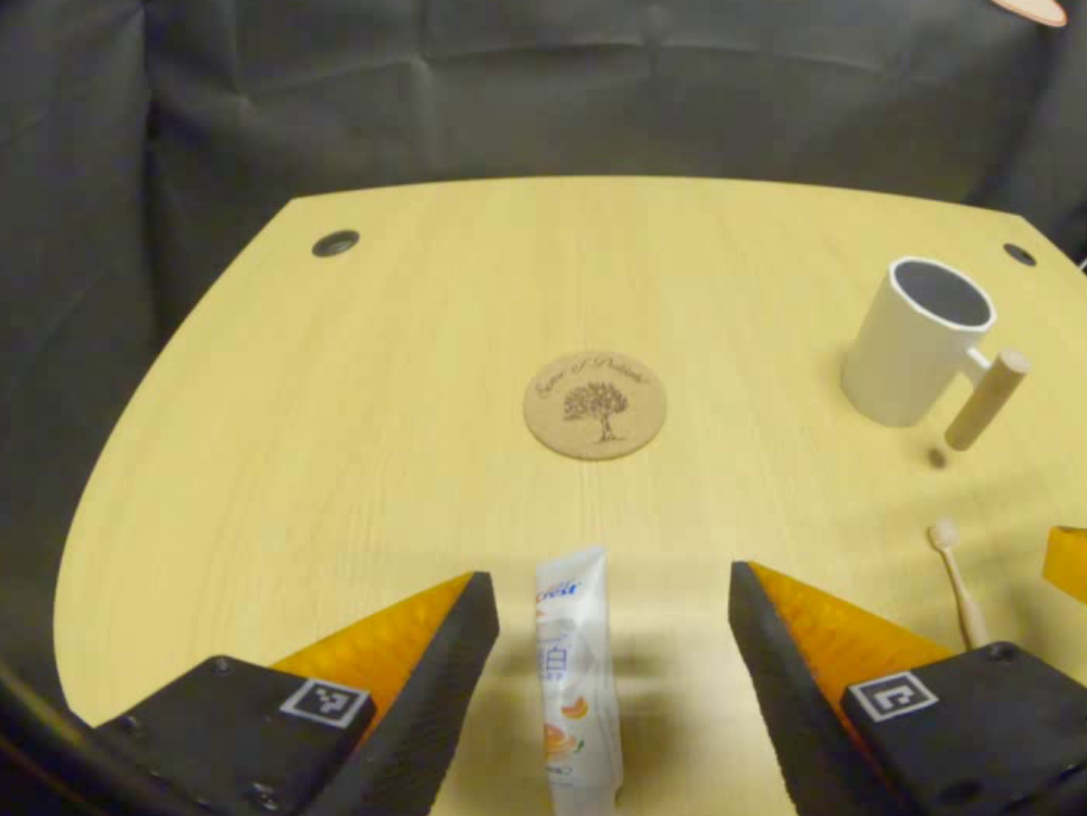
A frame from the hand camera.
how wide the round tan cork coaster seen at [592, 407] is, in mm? 106 mm
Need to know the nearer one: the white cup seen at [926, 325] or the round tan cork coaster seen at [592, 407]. the white cup
